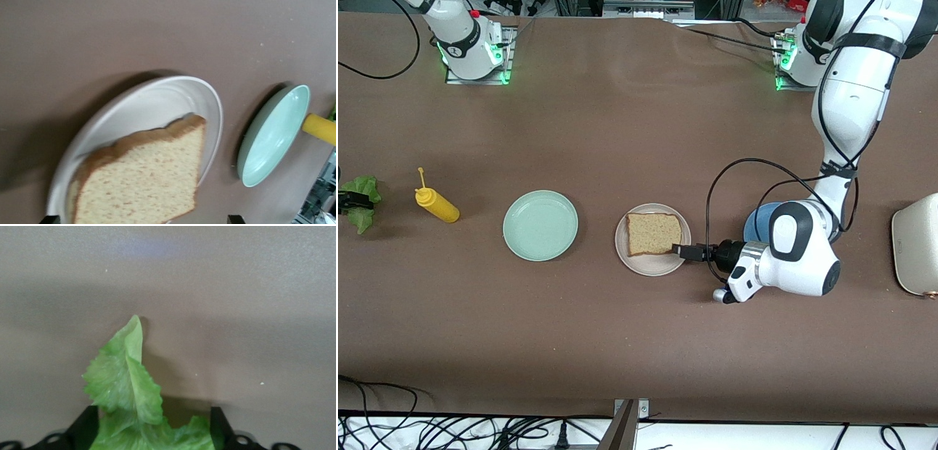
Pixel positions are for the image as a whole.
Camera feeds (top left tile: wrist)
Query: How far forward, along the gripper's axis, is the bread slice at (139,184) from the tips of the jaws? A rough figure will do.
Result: 0.10 meters
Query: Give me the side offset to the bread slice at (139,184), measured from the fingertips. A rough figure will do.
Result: left by 0.01 meters
